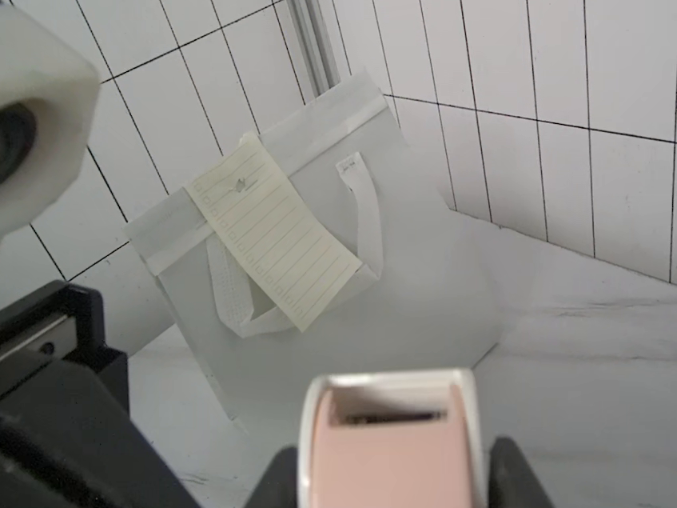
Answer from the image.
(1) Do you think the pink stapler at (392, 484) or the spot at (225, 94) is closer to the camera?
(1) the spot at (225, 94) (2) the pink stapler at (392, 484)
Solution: (2) the pink stapler at (392, 484)
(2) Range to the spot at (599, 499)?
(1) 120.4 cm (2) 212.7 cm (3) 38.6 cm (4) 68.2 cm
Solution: (3) 38.6 cm
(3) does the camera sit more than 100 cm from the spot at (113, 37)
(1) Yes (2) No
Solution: (2) No
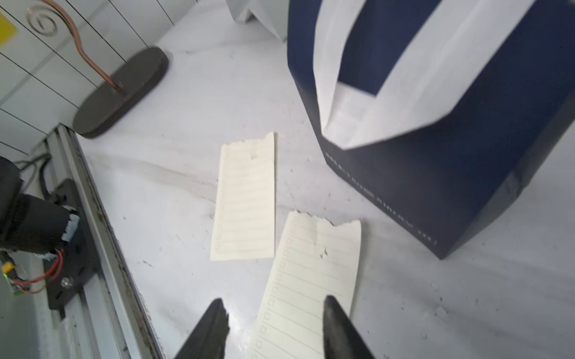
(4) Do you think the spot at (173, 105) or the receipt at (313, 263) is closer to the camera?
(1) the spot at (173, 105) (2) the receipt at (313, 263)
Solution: (2) the receipt at (313, 263)
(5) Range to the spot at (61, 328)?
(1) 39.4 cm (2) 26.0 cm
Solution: (2) 26.0 cm
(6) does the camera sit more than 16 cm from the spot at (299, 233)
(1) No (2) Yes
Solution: (2) Yes
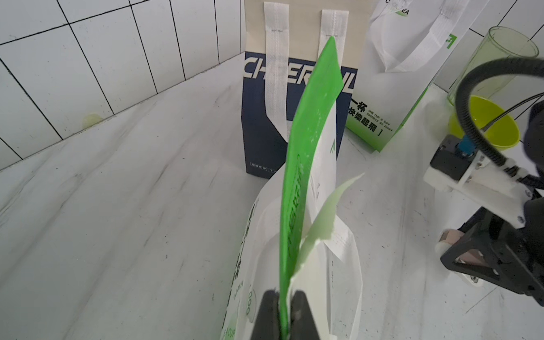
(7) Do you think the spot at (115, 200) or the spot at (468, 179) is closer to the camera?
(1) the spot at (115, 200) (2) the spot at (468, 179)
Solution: (2) the spot at (468, 179)
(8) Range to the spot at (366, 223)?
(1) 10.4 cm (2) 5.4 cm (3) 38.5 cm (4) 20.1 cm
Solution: (3) 38.5 cm
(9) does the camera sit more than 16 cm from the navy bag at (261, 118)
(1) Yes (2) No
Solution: (1) Yes
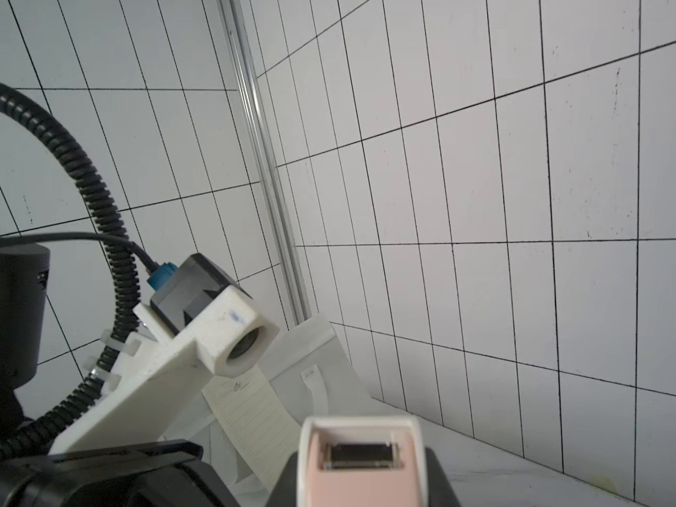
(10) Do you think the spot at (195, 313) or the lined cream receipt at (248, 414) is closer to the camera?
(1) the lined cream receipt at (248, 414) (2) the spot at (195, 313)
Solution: (2) the spot at (195, 313)
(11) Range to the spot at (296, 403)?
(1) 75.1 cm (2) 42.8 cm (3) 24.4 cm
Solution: (2) 42.8 cm
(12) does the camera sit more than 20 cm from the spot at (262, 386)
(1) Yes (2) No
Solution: (1) Yes
